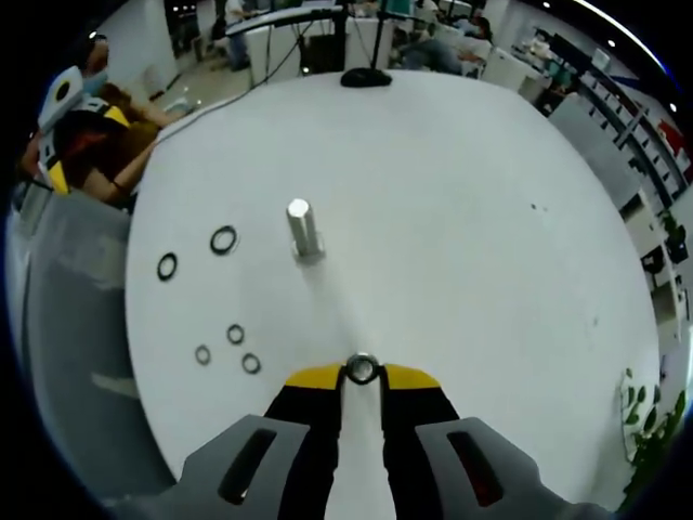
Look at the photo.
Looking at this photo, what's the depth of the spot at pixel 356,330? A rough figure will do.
Roughly 19 centimeters from the viewpoint.
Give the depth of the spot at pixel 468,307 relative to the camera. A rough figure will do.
Estimated at 20 centimeters.
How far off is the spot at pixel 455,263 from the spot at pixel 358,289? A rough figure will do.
It's about 10 centimeters.
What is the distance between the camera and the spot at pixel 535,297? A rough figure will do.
I'd estimate 21 centimeters.
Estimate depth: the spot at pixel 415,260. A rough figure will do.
Somewhere near 22 centimeters.
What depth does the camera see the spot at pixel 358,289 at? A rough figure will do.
20 centimeters.
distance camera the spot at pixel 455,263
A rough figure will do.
Its depth is about 22 centimeters.
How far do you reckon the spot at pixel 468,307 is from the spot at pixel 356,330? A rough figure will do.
~11 centimeters
